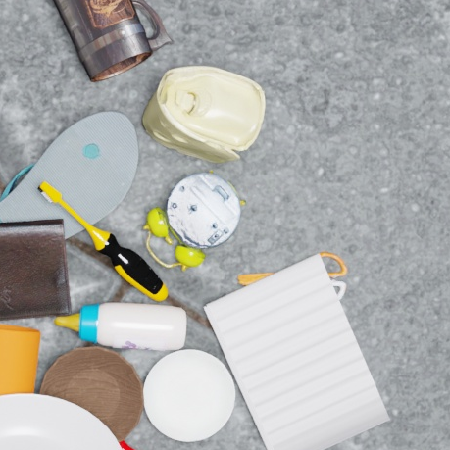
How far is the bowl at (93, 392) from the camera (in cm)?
101.4
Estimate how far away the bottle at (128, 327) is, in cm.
100.1
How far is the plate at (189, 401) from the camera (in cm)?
102.2
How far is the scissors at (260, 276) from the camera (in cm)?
102.6
